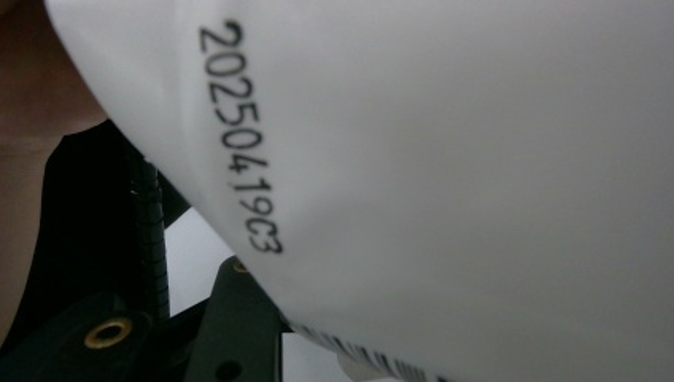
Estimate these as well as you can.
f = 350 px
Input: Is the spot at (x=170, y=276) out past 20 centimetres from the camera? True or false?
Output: True.
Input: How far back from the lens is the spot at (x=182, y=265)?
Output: 32.4 centimetres.
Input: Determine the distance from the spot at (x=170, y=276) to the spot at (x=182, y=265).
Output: 1.5 centimetres.
